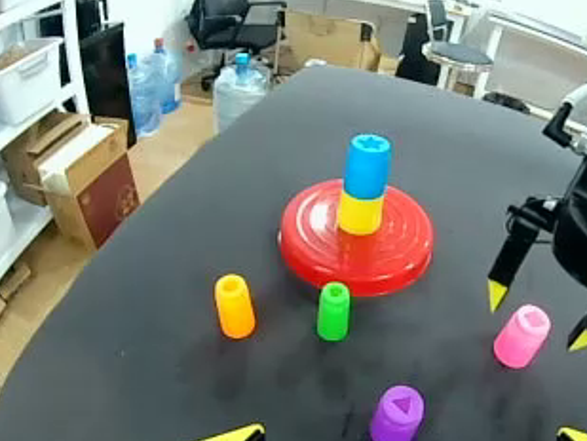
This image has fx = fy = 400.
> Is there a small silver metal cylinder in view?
Nope.
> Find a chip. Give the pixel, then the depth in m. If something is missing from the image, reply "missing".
missing
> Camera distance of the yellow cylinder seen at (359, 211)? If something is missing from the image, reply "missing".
0.42m.
